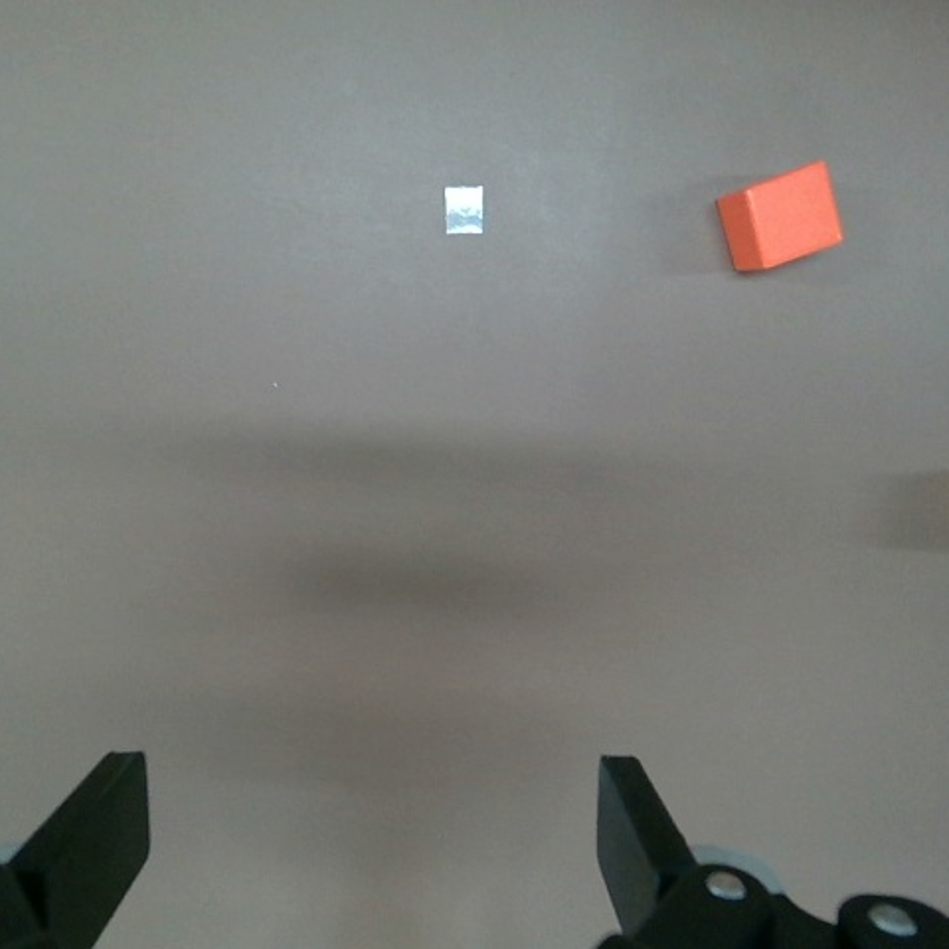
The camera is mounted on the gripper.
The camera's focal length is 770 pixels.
Prompt: Is the small shiny square at [463, 202] on the gripper's right or left side?
Response: right

Prompt: I need the distance between the fingertips and the red block. Report lengths in m.
Response: 0.426 metres

Prompt: How far ahead along the tool axis is the small shiny square at [463, 202] from the TCP? Report lengths in m.
Response: 0.353 metres

Prompt: Up or down, going by the wrist camera, to point the end effector at the small shiny square at [463, 202]?
Response: up

